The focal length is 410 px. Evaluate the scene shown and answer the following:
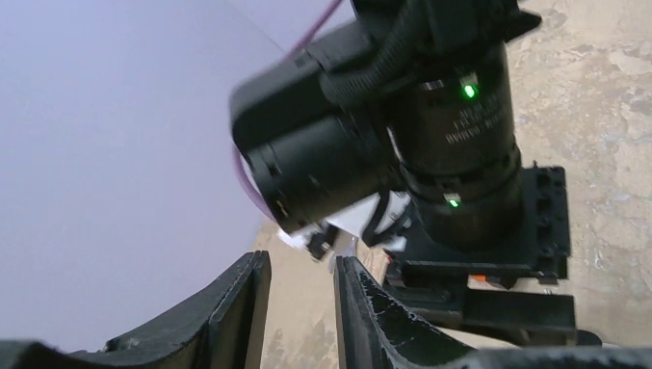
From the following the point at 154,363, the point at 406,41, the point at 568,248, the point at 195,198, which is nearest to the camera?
the point at 154,363

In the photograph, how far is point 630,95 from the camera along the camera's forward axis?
1.228 feet

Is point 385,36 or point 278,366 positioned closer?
point 385,36

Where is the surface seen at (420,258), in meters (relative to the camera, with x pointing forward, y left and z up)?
(0.228, -0.052, -0.041)

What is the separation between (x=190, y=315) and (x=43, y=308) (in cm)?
60.6

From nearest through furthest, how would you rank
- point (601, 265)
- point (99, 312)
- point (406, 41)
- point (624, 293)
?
point (406, 41) < point (624, 293) < point (601, 265) < point (99, 312)

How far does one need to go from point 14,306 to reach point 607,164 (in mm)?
702

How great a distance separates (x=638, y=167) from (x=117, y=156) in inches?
26.23

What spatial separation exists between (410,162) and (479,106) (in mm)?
41

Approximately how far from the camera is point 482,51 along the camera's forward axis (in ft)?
0.503

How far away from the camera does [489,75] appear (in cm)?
15.9

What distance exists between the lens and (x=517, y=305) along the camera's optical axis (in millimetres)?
216

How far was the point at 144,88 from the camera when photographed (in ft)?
2.302

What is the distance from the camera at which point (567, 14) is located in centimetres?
49.1

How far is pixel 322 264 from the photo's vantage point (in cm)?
57.5

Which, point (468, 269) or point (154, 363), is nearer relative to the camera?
point (154, 363)

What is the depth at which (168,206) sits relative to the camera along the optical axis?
0.690 m

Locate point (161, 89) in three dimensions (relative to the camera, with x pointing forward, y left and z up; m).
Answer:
(0.720, 0.287, 0.165)

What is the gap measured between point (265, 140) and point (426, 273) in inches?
4.97

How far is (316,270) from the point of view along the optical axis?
57.8cm

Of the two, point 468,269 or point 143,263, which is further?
point 143,263

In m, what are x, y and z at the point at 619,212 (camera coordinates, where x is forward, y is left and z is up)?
(0.325, -0.232, -0.022)

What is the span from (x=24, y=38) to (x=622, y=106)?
0.756 m
